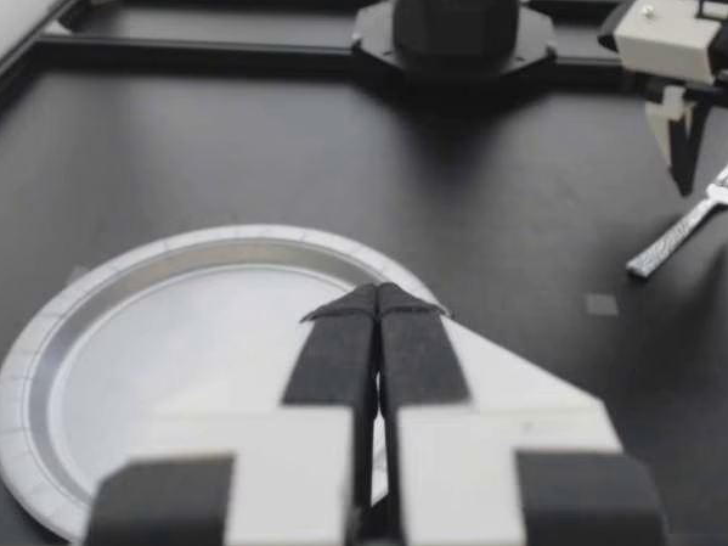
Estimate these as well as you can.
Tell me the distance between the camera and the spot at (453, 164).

From the lens, the spot at (453, 164) is about 62.1 cm away.

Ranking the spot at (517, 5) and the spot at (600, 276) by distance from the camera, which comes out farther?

Out of the spot at (517, 5) and the spot at (600, 276), the one further from the camera is the spot at (517, 5).

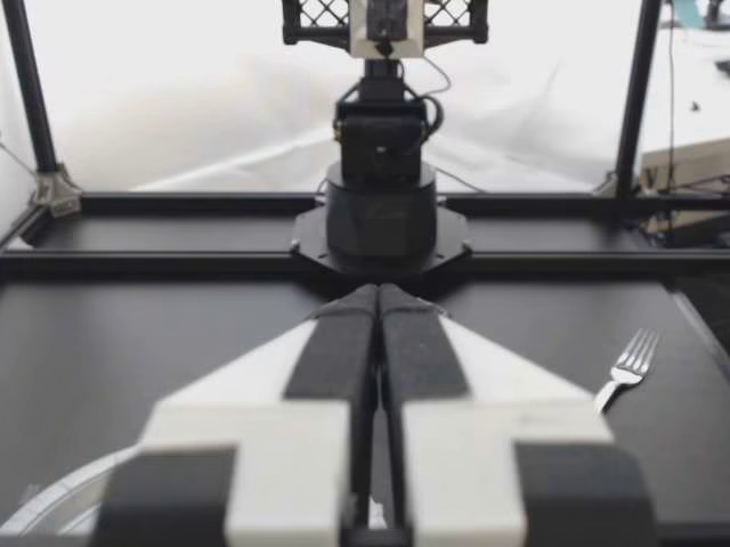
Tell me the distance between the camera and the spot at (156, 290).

From the lens, the spot at (156, 290) is about 75.3 cm away.

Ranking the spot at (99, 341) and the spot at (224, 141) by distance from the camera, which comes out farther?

Out of the spot at (99, 341) and the spot at (224, 141), the one further from the camera is the spot at (224, 141).

